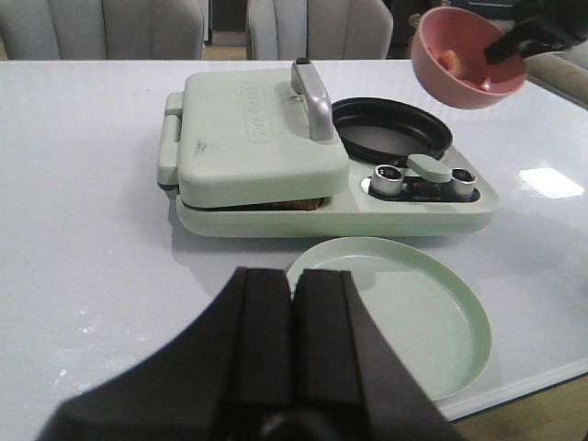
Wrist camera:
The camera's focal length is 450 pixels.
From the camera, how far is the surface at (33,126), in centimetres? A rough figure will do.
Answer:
62 cm
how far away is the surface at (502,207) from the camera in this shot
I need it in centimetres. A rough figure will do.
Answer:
59 cm
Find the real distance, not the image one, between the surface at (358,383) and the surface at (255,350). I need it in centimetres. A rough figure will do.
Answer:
2 cm
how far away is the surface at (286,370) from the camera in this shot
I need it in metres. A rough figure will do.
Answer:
0.08 m
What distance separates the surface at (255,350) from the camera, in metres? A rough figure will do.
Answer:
0.08 m
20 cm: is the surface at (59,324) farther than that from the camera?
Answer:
Yes
